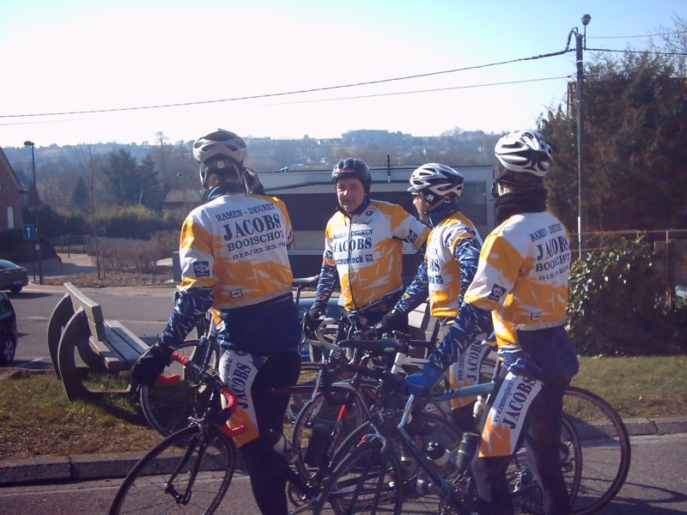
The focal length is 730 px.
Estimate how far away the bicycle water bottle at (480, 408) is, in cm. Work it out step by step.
Edge pixels: (482, 396), (475, 421)
True span ≈ 14.6 cm
Apparent span = sqrt((482 - 475)^2 + (421 - 396)^2) = 26 px
Distance from the camera = focal length * true span / apparent span = 730 * 14.6 / 26 = 409.9 cm
